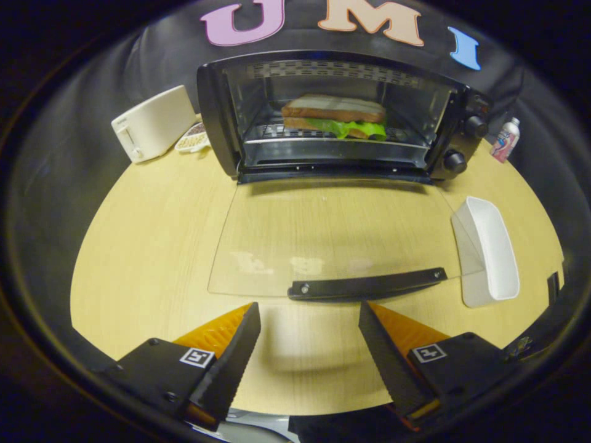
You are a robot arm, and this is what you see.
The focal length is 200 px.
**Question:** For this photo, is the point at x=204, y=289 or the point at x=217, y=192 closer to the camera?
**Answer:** The point at x=204, y=289

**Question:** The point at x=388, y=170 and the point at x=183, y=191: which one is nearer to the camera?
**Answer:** The point at x=388, y=170

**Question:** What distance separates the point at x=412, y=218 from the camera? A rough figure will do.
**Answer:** Approx. 22 cm

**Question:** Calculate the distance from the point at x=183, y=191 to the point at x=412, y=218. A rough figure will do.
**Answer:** Approx. 33 cm

